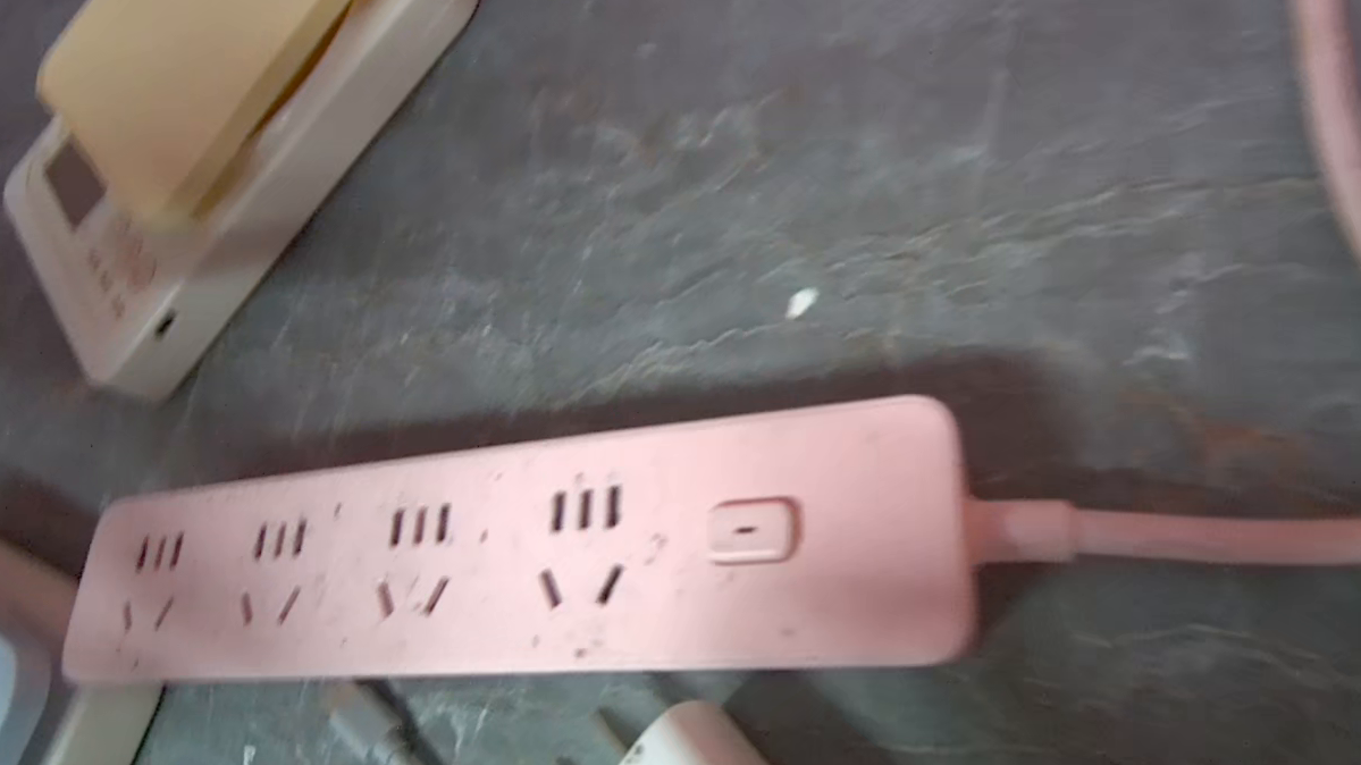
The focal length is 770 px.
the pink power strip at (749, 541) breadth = 4.4cm.
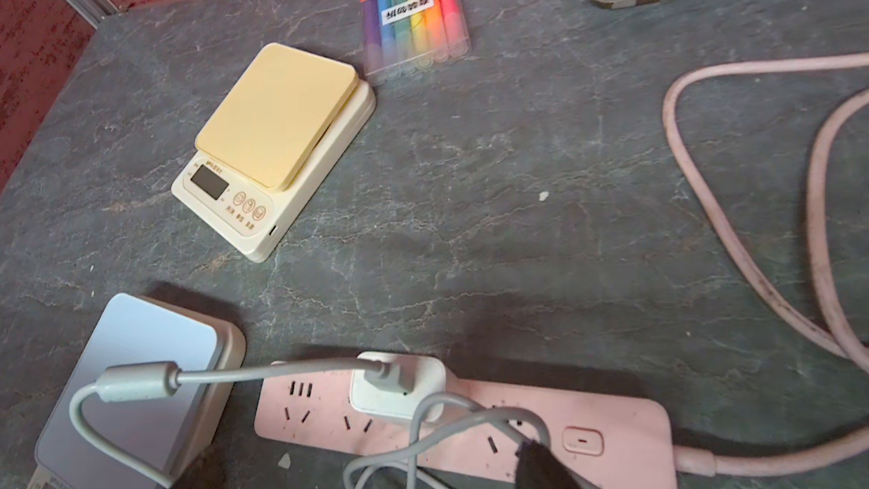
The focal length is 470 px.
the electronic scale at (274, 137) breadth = 17.3cm.
